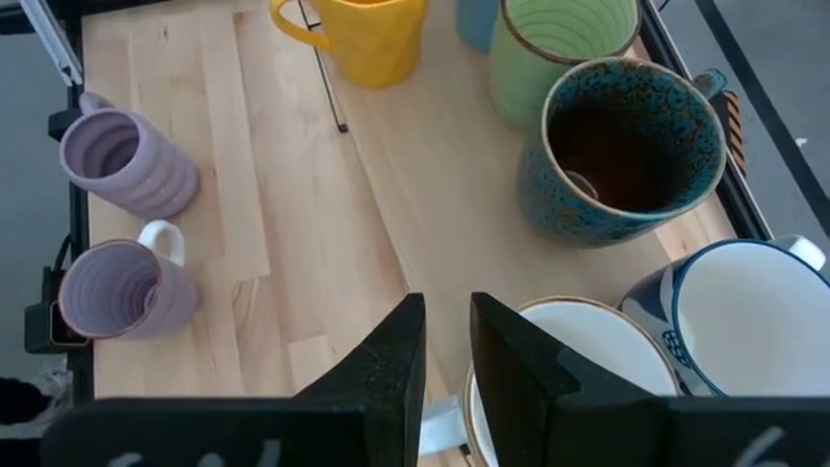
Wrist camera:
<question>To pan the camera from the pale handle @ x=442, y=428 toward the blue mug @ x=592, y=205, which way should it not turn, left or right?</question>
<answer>left</answer>
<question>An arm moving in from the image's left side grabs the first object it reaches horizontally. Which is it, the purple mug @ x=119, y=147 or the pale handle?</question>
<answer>the purple mug</answer>
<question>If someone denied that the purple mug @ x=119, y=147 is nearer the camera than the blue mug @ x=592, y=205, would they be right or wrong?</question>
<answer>right</answer>
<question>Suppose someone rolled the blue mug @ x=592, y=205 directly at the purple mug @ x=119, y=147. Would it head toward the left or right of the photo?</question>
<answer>left</answer>
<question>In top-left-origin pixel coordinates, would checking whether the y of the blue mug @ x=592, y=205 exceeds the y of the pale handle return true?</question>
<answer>no</answer>
